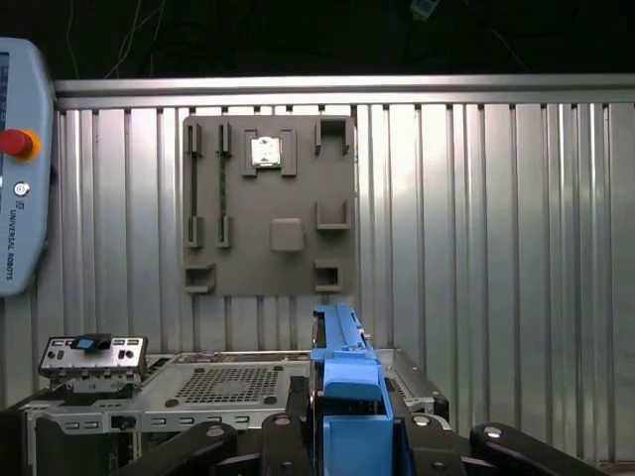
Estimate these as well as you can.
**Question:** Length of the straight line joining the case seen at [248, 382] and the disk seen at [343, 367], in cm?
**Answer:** 26.0cm

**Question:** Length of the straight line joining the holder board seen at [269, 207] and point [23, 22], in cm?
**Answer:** 142.5cm

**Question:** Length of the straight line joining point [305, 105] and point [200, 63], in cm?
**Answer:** 98.8cm

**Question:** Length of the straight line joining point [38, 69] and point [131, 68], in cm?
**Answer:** 98.0cm

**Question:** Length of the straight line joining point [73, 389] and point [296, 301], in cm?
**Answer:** 24.0cm

